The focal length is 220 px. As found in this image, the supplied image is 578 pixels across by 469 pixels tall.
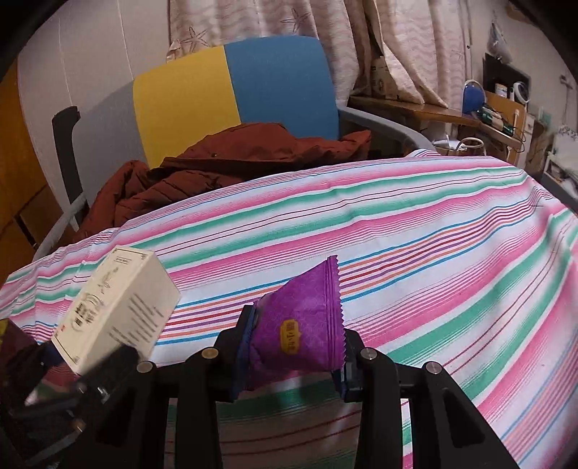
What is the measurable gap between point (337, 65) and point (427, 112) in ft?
1.442

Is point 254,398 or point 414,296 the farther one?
point 414,296

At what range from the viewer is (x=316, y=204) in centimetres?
22.4

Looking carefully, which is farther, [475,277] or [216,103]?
[216,103]

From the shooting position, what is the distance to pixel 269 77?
60.2 cm

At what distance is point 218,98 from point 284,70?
25.7 centimetres

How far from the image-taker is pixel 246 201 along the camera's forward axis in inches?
9.66

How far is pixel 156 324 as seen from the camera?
0.131 meters

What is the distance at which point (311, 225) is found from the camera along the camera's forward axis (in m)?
0.201

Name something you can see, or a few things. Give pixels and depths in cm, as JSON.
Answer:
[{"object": "striped counter", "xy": [415, 234], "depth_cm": 17.7}, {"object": "purple snack packet", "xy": [299, 324], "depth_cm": 8.4}]

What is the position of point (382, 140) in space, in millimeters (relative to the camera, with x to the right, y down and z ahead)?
(285, -338, 561)

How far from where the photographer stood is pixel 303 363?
0.077 meters

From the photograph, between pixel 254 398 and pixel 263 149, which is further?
pixel 263 149

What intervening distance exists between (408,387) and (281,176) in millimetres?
269

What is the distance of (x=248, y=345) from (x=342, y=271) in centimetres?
9.3

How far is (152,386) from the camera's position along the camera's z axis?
55 millimetres

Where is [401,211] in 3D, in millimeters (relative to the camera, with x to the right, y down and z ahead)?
(115, -41, 201)

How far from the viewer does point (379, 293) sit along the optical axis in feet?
0.466
